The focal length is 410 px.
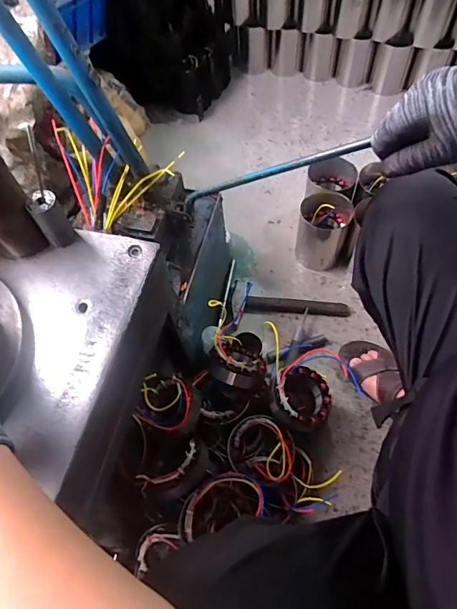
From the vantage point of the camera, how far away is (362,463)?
0.819m

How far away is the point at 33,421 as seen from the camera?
0.450 m

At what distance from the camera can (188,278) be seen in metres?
0.759

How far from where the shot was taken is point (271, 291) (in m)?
1.031

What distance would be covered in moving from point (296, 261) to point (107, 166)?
0.558 m

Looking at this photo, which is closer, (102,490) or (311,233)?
(102,490)

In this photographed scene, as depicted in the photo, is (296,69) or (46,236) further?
(296,69)

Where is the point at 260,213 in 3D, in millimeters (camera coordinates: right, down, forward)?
(89, -255, 1151)

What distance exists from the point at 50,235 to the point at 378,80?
4.320 ft

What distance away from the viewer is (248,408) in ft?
2.509

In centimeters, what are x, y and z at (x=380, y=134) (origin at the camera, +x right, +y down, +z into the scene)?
(15.3, -17.1, 41.6)

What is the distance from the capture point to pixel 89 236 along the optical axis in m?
0.580

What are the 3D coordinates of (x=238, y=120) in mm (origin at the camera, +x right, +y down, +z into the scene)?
(32, -619, 1387)

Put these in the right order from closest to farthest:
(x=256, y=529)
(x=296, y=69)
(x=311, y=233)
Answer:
(x=256, y=529) → (x=311, y=233) → (x=296, y=69)

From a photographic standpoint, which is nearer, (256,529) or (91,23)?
(256,529)

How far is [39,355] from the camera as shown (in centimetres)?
49.0

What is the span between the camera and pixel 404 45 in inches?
49.87

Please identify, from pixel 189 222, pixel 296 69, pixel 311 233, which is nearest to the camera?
pixel 189 222

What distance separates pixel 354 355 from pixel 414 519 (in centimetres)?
61.5

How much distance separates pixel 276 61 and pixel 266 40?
7.9cm

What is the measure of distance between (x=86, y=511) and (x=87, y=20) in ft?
3.781

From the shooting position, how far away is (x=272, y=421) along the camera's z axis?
741 millimetres

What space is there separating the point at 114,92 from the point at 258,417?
106.0cm
